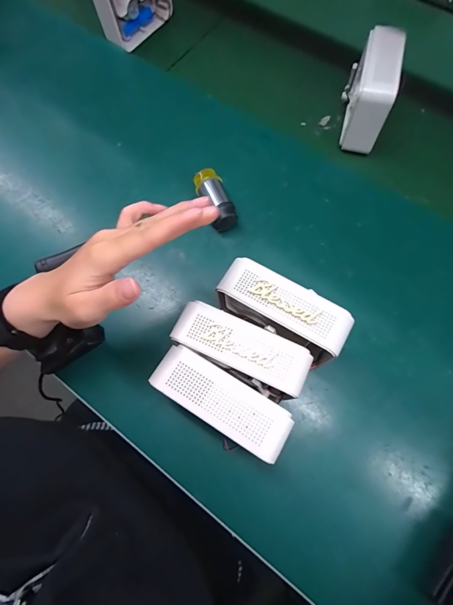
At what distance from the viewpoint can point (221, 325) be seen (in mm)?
284

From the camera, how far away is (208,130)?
0.479 m

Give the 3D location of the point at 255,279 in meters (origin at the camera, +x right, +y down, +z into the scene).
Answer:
(0.027, -0.021, 0.294)

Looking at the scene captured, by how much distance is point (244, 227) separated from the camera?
0.424 metres

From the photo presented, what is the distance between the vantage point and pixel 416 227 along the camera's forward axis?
412 millimetres

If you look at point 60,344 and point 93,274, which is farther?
point 60,344

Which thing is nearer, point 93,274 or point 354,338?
point 93,274

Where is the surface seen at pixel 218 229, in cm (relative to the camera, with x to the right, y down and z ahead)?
(-1.1, -9.2, 40.6)

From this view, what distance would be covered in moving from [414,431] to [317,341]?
173mm

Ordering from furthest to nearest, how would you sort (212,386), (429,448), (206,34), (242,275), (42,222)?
(206,34) > (42,222) > (429,448) > (242,275) > (212,386)

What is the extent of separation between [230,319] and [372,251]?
22.6 centimetres

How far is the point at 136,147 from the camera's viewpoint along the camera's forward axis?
47.9 cm

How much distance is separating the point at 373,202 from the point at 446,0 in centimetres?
45.2

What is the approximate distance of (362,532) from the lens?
320 millimetres

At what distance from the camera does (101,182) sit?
0.463 meters

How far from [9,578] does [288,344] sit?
221 mm

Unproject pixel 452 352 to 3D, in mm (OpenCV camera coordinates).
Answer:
(253, 56, 358)

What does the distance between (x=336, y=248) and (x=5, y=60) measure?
617 millimetres

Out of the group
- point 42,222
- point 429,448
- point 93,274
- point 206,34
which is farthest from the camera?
point 206,34

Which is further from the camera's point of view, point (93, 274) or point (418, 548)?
point (418, 548)

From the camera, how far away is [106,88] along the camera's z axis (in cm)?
49.9

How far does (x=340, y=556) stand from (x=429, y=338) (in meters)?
0.246

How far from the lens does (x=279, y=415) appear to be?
0.859 ft
